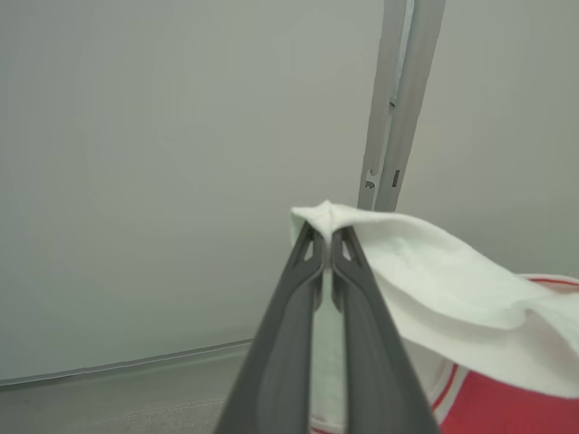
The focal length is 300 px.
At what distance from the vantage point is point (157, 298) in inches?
23.46

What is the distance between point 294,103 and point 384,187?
0.218 metres

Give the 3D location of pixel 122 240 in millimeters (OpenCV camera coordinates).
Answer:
(-273, 38, 507)

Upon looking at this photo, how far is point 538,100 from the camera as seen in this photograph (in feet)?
1.442

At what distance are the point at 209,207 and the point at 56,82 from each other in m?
0.246

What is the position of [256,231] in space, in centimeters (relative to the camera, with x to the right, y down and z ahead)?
(-5.7, 2.6, 53.2)

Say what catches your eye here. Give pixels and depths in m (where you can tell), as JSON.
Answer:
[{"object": "garment", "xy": [462, 302]}, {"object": "grey upright post", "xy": [394, 120], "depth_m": 0.440}, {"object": "pale wall", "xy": [113, 181], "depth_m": 0.446}]

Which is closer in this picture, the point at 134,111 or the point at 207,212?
the point at 134,111

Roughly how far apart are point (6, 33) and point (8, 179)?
194mm

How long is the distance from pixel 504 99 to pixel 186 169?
0.512 metres

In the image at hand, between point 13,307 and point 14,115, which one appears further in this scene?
point 13,307

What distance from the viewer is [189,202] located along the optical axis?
481mm

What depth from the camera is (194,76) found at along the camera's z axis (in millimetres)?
376

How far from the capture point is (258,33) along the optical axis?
355mm

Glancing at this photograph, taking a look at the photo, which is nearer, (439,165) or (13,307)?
(439,165)

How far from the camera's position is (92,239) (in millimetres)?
500

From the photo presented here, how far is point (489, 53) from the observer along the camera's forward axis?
39.2cm

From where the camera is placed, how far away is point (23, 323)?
58.9cm
